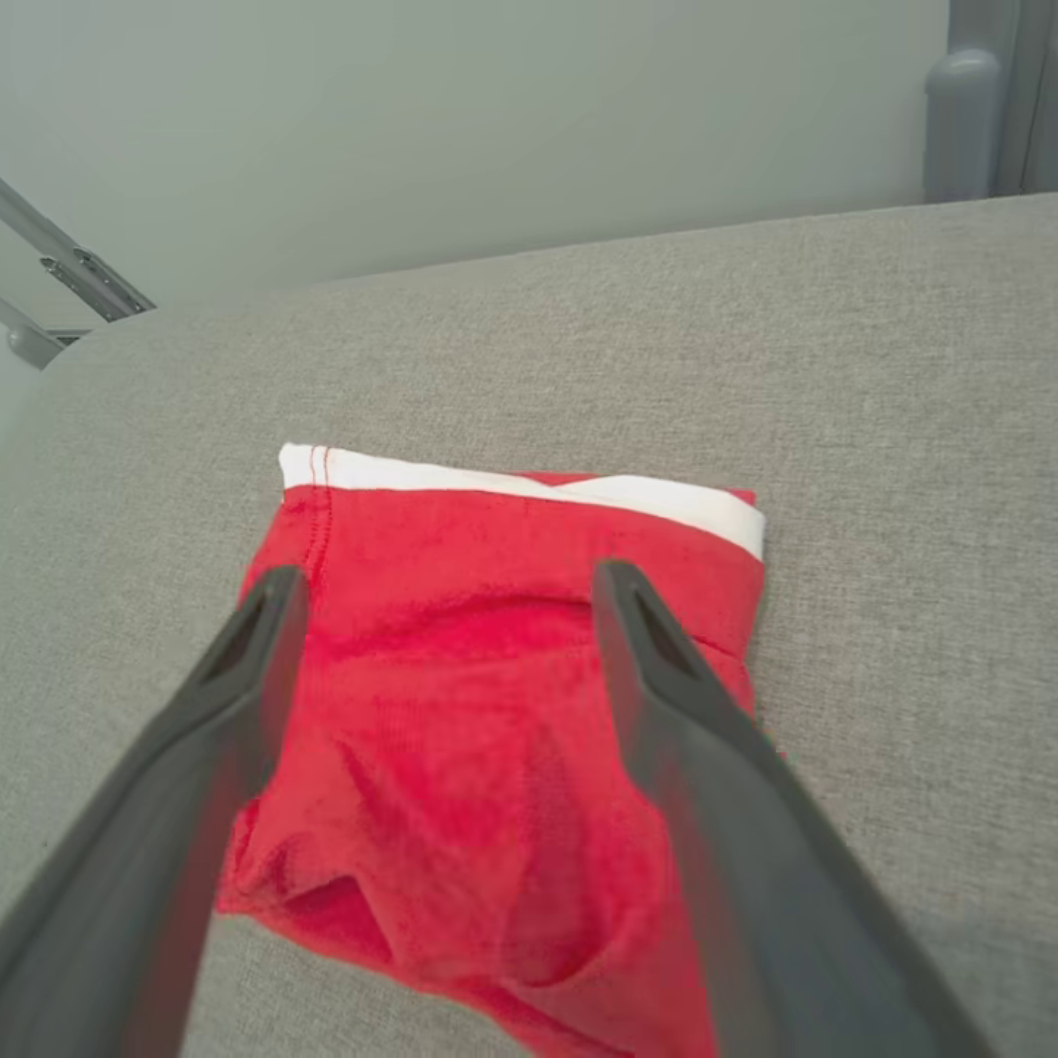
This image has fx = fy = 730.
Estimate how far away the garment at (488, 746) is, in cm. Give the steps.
True size ≈ 13.9 cm
Opposite edges: (464, 1004), (514, 473)
Size in pixels = √((514 - 464)² + (1004 - 473)²) = 533 px
Distance from the camera = focal length · true size / size in pixels = 730 · 13.9 / 533 = 19.0 cm
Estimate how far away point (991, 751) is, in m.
0.177
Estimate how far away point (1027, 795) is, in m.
0.169
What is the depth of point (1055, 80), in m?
0.421
